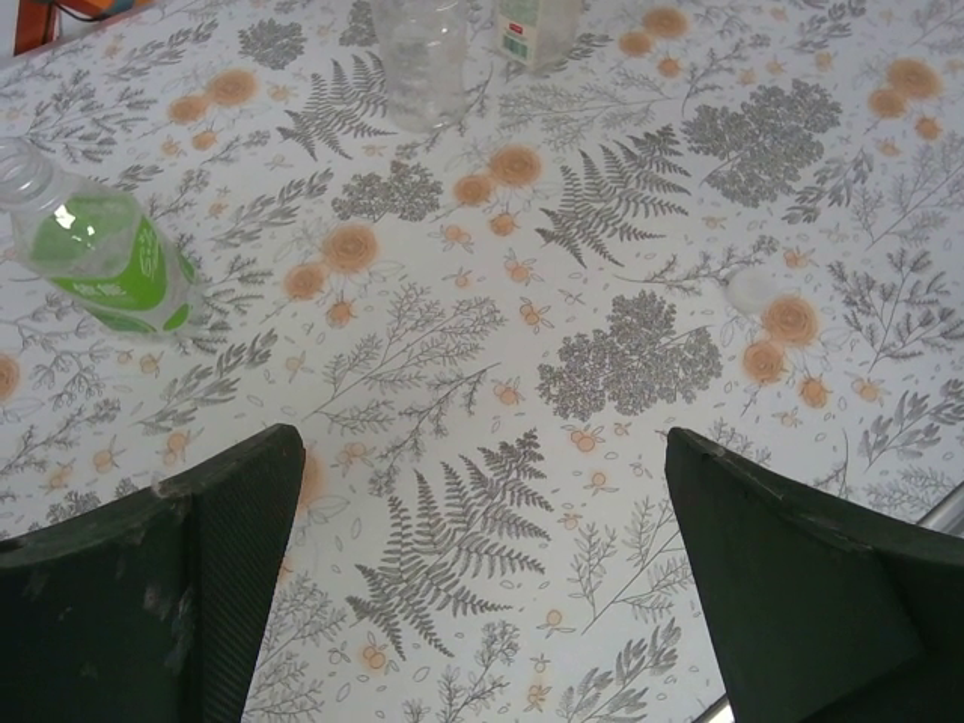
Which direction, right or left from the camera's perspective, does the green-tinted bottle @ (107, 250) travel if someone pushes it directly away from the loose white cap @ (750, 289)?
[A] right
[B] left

[B]

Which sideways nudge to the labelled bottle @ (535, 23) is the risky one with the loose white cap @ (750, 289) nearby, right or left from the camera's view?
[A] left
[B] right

[B]

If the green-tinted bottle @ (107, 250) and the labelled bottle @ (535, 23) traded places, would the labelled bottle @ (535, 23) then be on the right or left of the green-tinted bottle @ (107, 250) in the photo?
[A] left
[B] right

[A]

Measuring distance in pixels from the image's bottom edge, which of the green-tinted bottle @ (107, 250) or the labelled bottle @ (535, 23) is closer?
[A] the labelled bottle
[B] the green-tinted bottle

[B]

